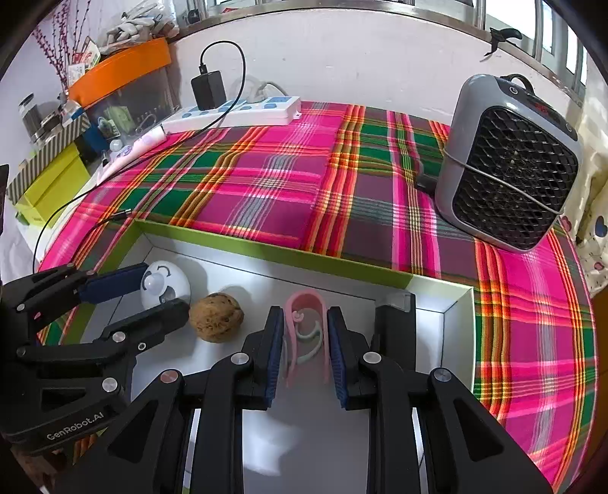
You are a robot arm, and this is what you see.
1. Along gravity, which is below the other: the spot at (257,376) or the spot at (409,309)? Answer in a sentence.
The spot at (409,309) is lower.
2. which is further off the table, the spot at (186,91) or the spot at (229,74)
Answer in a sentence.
It's the spot at (229,74).
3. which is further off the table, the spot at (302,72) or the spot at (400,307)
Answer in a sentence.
The spot at (302,72) is higher.
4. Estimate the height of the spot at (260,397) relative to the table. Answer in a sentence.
Its height is 5 cm.
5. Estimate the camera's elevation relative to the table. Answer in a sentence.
It's 13 cm up.
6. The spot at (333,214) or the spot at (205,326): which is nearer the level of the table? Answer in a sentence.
The spot at (333,214) is lower.
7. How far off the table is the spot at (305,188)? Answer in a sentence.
It's 0 cm up.
